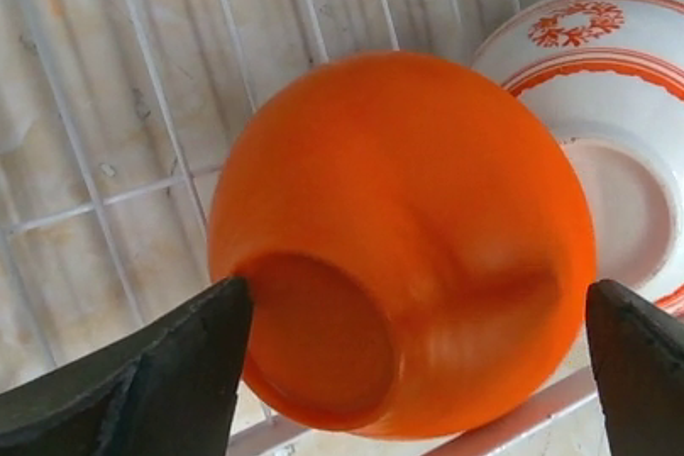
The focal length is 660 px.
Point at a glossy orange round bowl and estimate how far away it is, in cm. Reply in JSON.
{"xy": [400, 216], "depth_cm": 14.3}
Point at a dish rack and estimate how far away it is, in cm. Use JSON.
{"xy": [141, 60], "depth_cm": 23.2}
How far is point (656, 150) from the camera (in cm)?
17.1
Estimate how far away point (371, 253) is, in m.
0.140
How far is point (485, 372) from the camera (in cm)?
15.4
